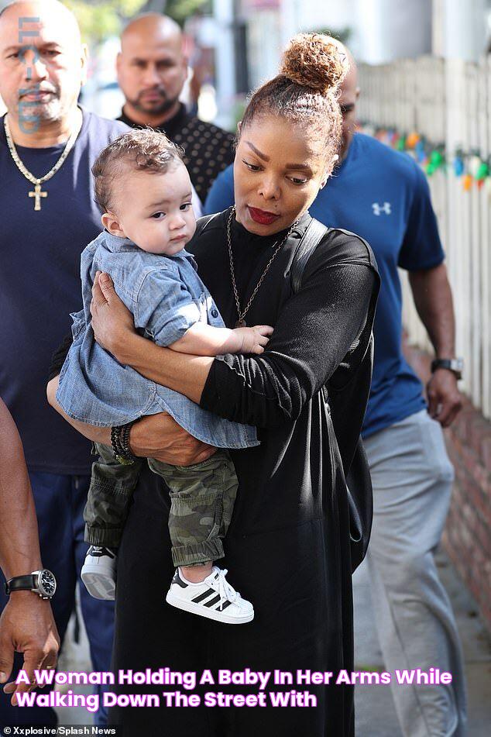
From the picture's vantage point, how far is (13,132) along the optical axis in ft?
11.2

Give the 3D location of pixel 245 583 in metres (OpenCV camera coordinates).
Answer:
(0.00, 0.49, 2.45)

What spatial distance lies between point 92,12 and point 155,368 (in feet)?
70.1

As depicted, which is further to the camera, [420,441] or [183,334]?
[420,441]

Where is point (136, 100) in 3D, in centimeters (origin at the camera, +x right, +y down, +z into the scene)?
(-54, -132, 530)

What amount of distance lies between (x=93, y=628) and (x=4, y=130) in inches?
63.8

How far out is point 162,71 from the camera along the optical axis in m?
5.34

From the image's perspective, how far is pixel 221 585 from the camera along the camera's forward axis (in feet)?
7.88

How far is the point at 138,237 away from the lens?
93.5 inches

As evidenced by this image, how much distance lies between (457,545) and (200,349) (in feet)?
11.2

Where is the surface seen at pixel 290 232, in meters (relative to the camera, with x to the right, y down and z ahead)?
(0.10, -0.32, 2.50)

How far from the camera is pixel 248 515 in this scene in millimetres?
2424

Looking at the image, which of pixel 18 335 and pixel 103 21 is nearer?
pixel 18 335

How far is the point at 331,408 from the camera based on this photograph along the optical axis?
101 inches

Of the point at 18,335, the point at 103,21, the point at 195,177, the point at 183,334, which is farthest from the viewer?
the point at 103,21

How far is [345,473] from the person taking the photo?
2.63 metres

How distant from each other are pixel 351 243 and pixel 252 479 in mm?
579

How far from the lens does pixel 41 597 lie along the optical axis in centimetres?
268

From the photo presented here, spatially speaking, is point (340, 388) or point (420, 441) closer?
point (340, 388)

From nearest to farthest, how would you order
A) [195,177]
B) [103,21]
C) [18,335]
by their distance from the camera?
[18,335] < [195,177] < [103,21]

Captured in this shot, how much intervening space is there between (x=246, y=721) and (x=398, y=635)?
1.40 metres

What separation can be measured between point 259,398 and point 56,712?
2.53 meters

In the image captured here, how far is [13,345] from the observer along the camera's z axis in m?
3.27
